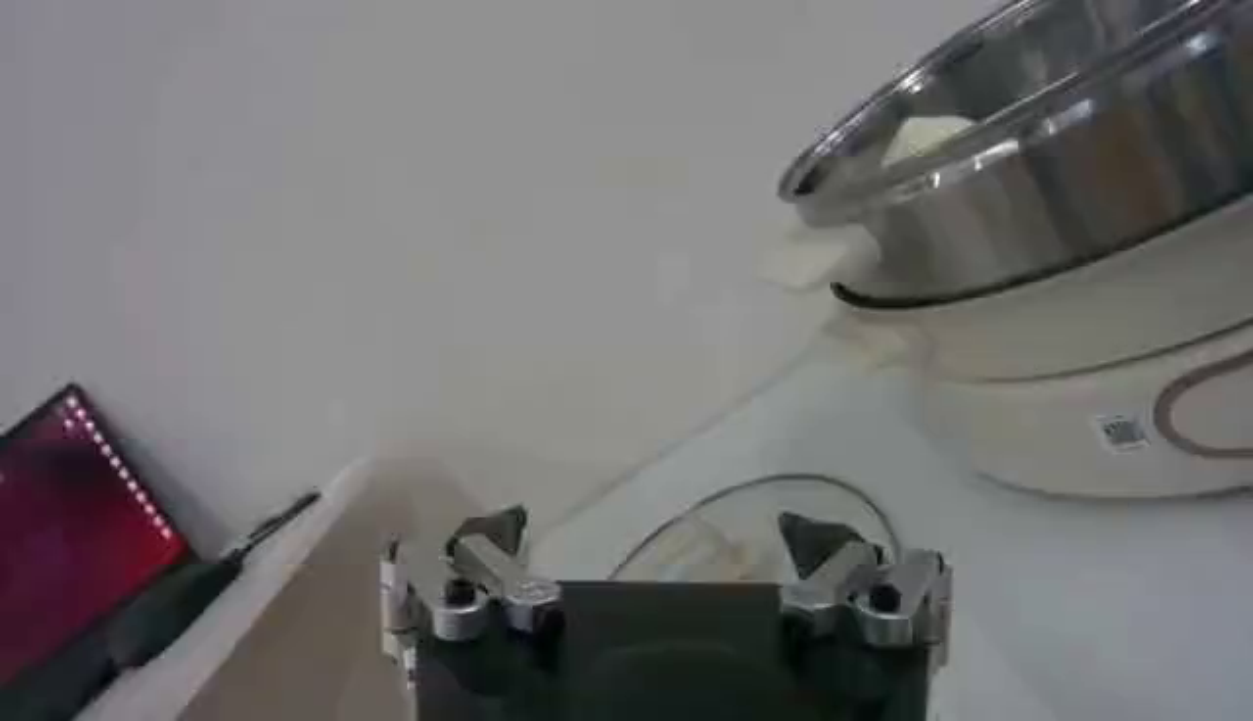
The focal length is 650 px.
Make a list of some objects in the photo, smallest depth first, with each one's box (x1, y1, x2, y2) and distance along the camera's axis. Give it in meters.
1. white electric cooking pot: [764, 0, 1253, 498]; 0.265 m
2. red screen device: [0, 386, 190, 686]; 0.715 m

